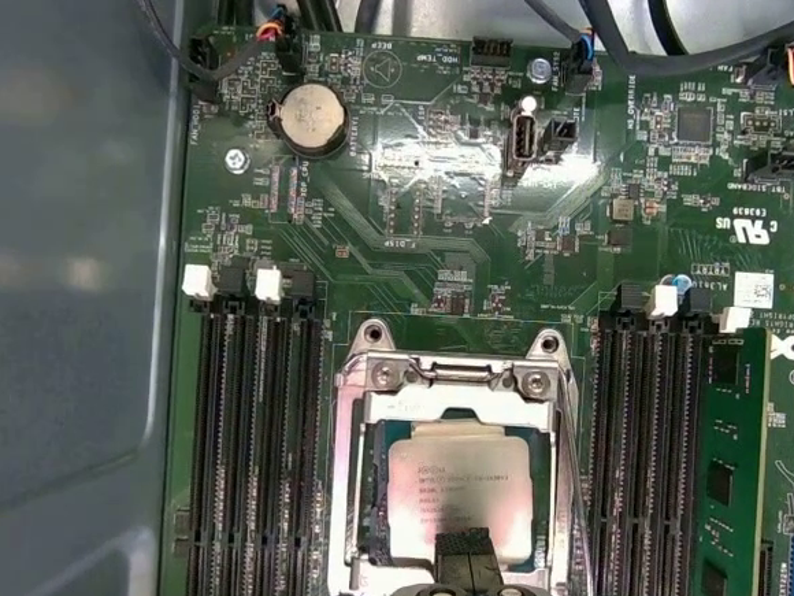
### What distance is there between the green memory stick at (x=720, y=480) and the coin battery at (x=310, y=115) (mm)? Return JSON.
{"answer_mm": 163}

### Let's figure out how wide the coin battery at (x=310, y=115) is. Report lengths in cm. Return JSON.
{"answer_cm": 2.2}

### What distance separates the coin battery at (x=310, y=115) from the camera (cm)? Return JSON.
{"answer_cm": 16.6}

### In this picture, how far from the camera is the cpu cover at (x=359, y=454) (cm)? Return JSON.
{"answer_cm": 16.7}

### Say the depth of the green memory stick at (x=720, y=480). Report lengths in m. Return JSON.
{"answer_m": 0.156}

